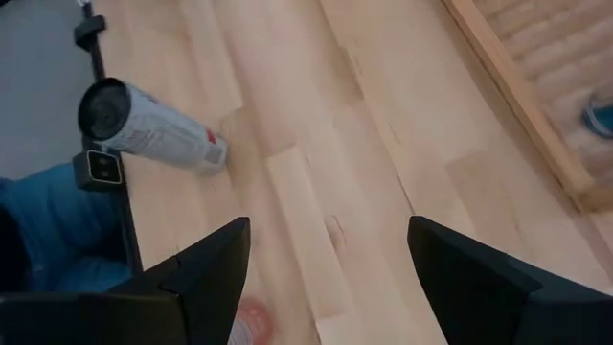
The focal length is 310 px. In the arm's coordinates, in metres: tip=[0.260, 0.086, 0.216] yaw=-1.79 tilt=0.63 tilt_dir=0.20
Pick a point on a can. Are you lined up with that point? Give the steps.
Can: pixel (148, 126)
Where the gripper would land if lowered straight down: (378, 236)
Error right in the image ≈ -0.177 m
Error up in the image ≈ 0.092 m
Image right, in the arm's axes = (cos(yaw), sin(yaw)) = (cos(-1.79), sin(-1.79)) = (-0.217, -0.976)
Image up, in the arm's axes = (-sin(yaw), cos(yaw)) = (0.976, -0.217)
Move = error right × image right + error up × image up = -0.177 × (-0.217, -0.976) + 0.092 × (0.976, -0.217) = (0.128, 0.153) m
Target = tip + move = (0.260, 0.086) + (0.128, 0.153) = (0.388, 0.239) m
Distance to move = √(0.128² + 0.153²) = 0.199 m
Lined up (within 0.02 m)? 0.199 ≥ 0.02, so no
